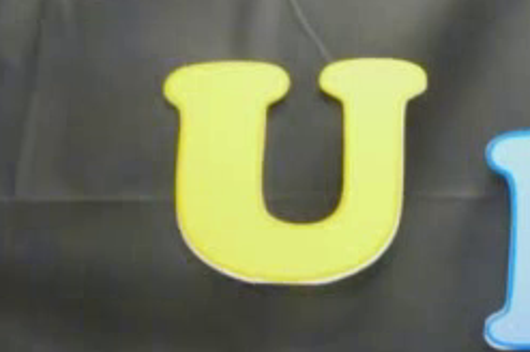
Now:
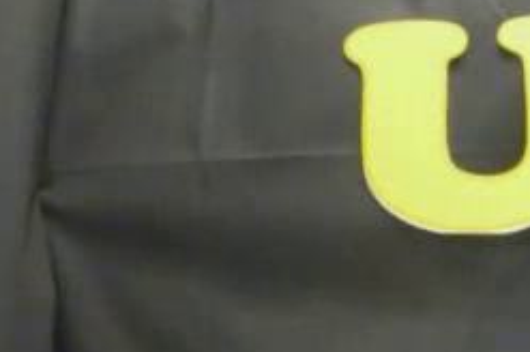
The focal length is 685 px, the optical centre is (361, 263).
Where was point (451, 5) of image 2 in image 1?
[276, 46]
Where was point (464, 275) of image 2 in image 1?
[278, 324]
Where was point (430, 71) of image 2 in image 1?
[248, 115]
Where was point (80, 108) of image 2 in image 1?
out of view
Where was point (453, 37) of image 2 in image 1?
[274, 80]
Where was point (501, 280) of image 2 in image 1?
[315, 329]
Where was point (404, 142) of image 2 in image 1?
[218, 188]
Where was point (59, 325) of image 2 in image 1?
out of view
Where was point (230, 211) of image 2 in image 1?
[42, 253]
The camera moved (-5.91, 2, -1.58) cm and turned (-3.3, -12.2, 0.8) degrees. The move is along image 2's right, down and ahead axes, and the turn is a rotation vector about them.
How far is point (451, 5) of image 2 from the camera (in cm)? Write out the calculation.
Match in image 1: (276, 46)
Lens distortion: too large to triangulate
Estimated depth ~ 90.0 cm
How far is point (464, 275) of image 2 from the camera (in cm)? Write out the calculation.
Match in image 1: (278, 324)
Lens distortion: too large to triangulate
Estimated depth ~ 90.8 cm
